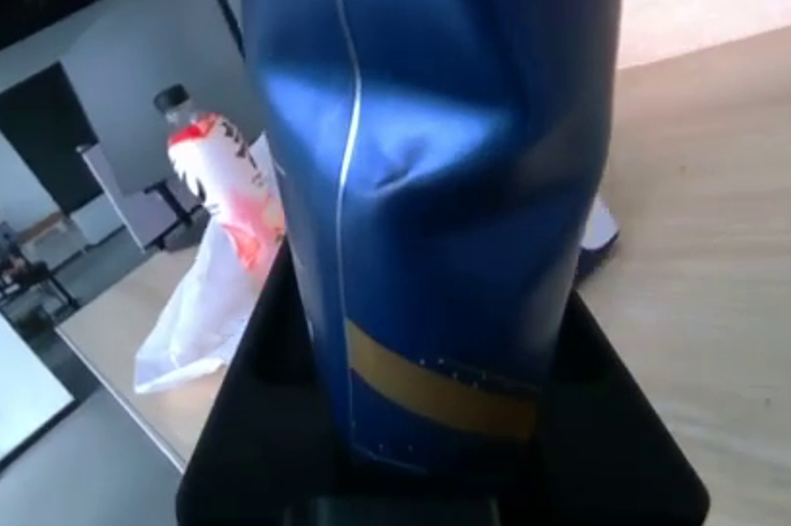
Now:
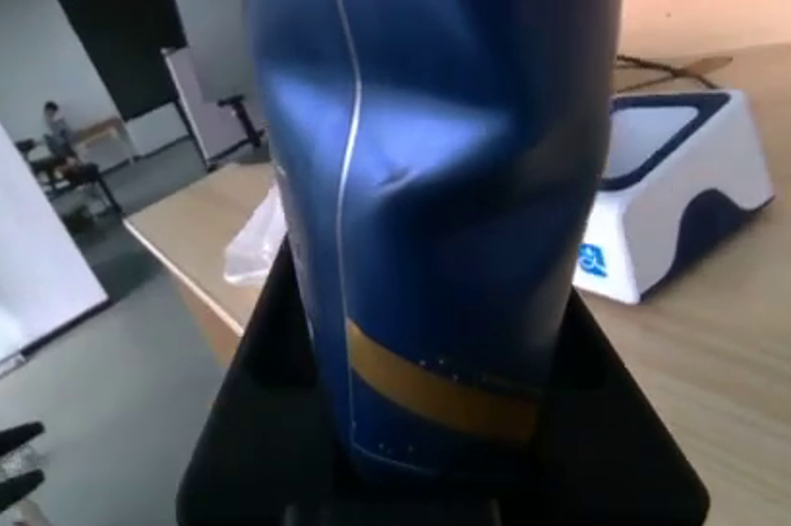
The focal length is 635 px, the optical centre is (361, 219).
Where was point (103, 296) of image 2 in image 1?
[69, 398]
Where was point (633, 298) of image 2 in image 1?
hidden
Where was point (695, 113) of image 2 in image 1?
hidden
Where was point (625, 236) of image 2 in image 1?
hidden
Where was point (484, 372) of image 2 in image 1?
on the gripper
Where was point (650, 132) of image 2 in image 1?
hidden
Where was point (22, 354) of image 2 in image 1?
out of view
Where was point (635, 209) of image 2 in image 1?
hidden
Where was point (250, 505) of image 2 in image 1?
on the gripper
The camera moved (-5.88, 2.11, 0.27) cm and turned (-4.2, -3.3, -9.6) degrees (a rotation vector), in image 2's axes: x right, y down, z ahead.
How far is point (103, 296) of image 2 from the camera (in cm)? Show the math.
In image 1: (69, 398)
Lens distortion: small
Corrected for the turn = (69, 398) rotated by (4.2, 3.3, 9.6) degrees = (95, 299)
Disparity in x = 95 - 103 = -8 px, too small to triangulate
Depth by eye ≈ 351.8 cm
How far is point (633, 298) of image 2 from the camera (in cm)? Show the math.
In image 1: hidden, so can't triangulate
Depth by eye ≈ 31.0 cm
